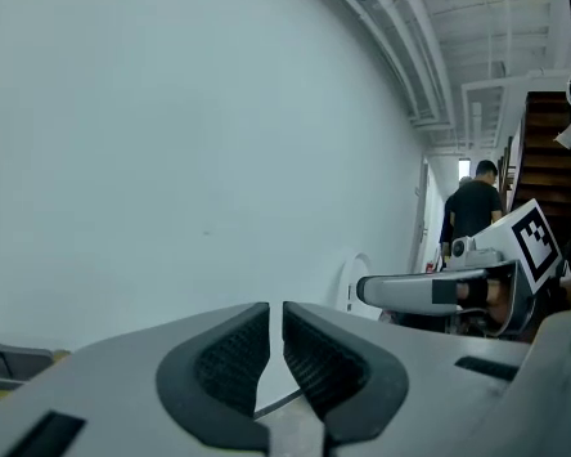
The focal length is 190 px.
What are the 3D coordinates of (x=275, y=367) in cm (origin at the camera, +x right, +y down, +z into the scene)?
(-4.5, 71.2, 89.4)

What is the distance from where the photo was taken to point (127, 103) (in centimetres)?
37.4

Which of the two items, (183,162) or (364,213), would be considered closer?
(183,162)

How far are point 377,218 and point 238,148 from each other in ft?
3.95

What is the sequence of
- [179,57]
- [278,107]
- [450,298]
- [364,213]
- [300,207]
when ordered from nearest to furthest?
[450,298], [179,57], [278,107], [300,207], [364,213]

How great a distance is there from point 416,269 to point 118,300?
3.12 m

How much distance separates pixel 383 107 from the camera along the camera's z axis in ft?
4.52

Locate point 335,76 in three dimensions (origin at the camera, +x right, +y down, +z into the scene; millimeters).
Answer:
(294, -870, 914)

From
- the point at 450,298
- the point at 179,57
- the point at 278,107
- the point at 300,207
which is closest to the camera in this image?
the point at 450,298

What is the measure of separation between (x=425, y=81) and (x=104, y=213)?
2.32 m

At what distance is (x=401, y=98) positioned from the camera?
5.584 ft

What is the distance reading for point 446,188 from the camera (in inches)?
144.61

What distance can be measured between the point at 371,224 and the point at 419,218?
1.68 meters

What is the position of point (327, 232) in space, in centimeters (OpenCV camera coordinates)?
(21.7, 2.1, 100.0)

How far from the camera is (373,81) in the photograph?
1235mm

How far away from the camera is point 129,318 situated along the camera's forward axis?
453 mm

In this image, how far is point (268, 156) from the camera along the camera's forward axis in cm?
70.1

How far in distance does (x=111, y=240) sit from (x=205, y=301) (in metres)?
0.34

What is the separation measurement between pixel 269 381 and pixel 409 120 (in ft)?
9.00

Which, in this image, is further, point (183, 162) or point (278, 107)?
point (278, 107)

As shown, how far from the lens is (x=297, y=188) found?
2.697 ft

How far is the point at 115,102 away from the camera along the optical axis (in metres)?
0.35

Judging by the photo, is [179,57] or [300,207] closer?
[179,57]
